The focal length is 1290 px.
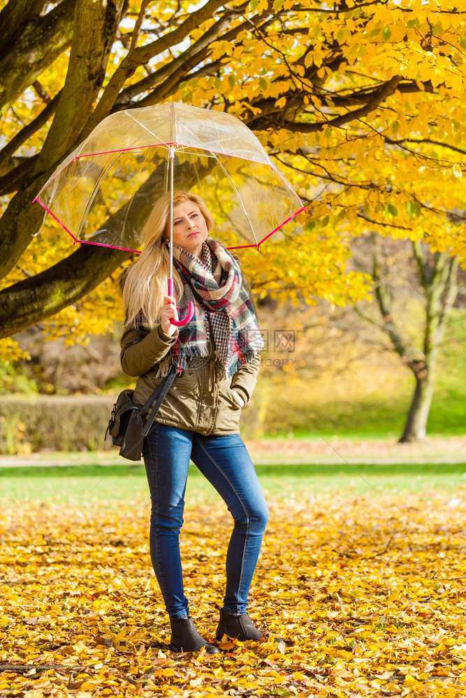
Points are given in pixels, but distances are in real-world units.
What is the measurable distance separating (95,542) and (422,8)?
6.21m

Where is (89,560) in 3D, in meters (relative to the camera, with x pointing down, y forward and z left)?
(1.57, 9.55, 1.06)

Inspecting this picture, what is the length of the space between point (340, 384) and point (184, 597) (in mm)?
41045

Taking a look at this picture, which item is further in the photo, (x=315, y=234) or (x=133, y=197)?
(x=315, y=234)

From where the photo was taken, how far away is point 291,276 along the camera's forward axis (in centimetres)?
1226

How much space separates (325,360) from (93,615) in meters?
39.7

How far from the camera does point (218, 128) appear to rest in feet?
18.6

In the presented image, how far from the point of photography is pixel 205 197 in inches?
288

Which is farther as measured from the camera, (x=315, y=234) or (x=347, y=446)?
(x=347, y=446)

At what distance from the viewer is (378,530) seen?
11.8m

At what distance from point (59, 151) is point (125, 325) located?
9.39ft

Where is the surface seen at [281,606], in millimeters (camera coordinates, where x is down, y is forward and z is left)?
(1407, 7035, -263)

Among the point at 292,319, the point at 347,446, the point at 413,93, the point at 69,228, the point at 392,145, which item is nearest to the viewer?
the point at 69,228

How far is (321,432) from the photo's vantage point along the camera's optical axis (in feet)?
140

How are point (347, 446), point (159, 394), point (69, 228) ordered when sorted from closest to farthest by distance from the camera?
point (159, 394)
point (69, 228)
point (347, 446)

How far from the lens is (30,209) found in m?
8.23

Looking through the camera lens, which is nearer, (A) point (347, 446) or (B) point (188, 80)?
(B) point (188, 80)

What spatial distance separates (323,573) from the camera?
850 cm

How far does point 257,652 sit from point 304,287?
25.3ft

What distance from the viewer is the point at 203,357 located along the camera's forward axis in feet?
17.7

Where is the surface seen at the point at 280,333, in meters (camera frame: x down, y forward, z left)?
(-0.41, 35.66, -1.31)

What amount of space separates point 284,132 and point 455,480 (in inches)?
499

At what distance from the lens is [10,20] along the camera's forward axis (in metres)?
8.76
